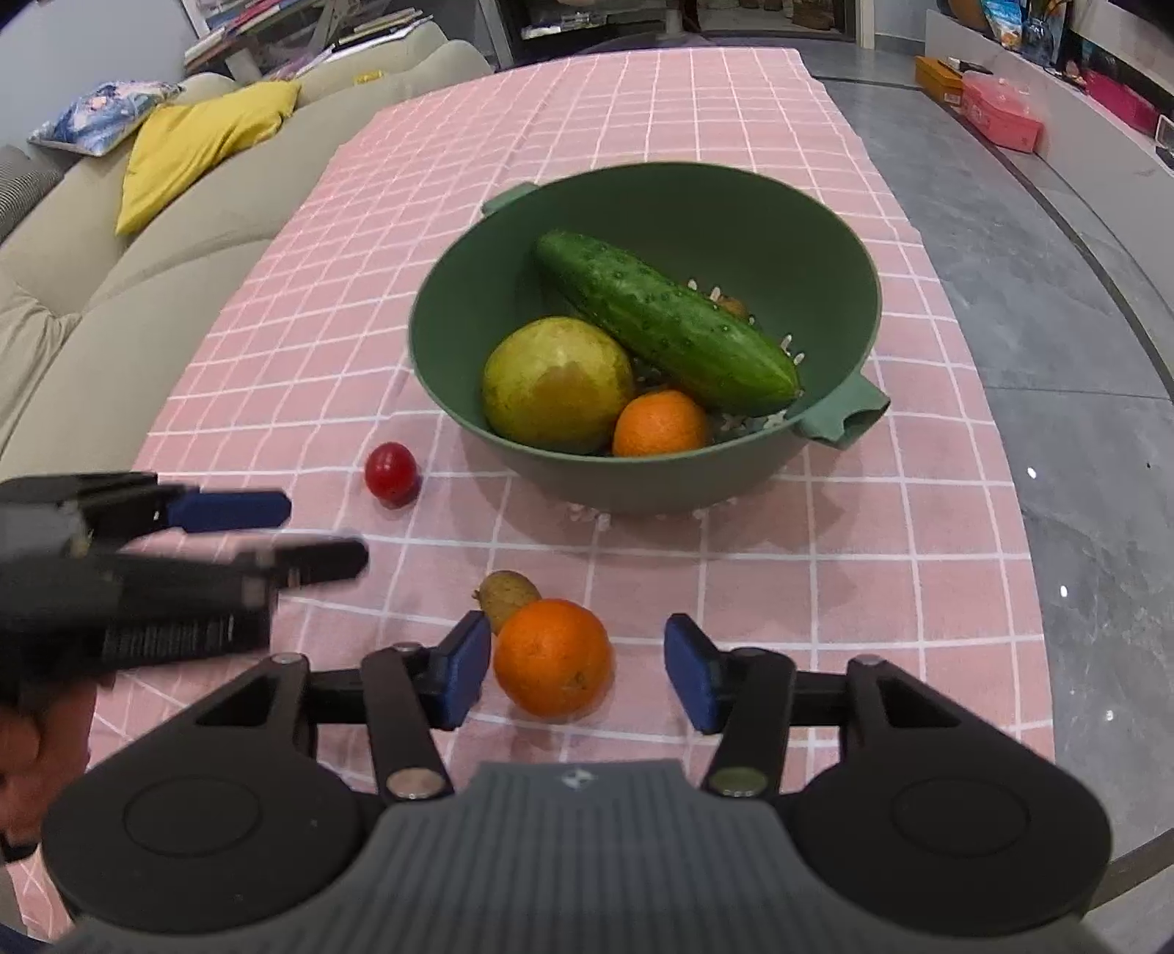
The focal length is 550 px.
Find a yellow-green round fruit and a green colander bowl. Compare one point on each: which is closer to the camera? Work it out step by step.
Yellow-green round fruit: at (558, 382), depth ≈ 21.6 cm
Green colander bowl: at (456, 294), depth ≈ 24.5 cm
Depths: 21.6 < 24.5
Answer: yellow-green round fruit
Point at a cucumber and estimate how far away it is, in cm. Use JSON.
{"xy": [665, 323], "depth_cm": 20.8}
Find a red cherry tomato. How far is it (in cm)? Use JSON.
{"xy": [391, 472], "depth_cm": 25.8}
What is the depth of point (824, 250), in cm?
21.7
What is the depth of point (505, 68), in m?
1.98
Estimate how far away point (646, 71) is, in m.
0.57
